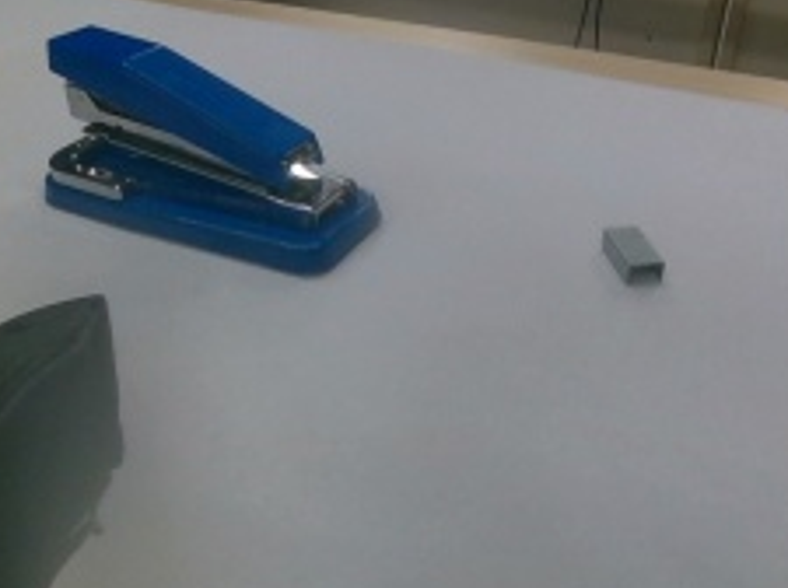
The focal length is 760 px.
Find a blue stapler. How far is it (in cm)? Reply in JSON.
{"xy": [190, 166], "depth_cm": 27.9}
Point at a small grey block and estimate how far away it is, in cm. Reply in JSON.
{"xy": [632, 250], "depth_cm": 25.8}
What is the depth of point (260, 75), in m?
0.417
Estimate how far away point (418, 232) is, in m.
0.282
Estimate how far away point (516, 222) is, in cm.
28.7
